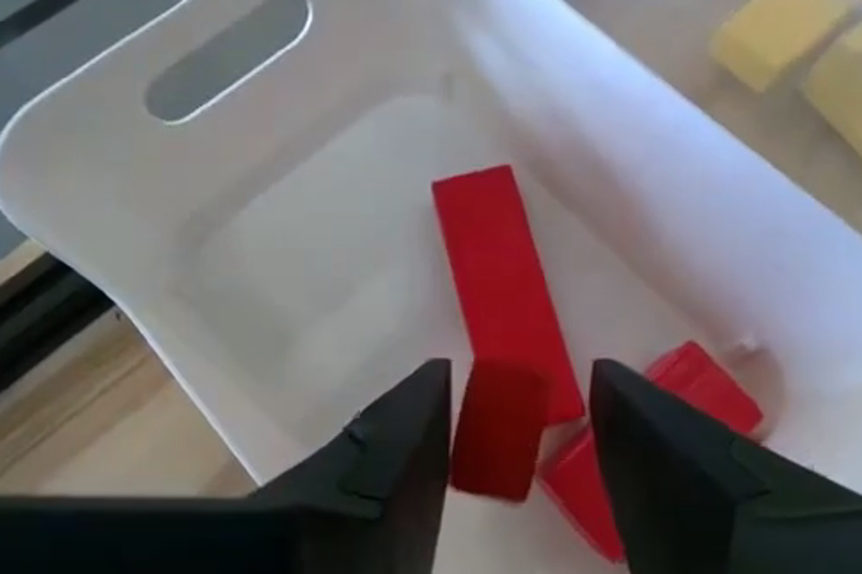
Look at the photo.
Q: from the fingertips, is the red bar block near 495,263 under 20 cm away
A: Yes.
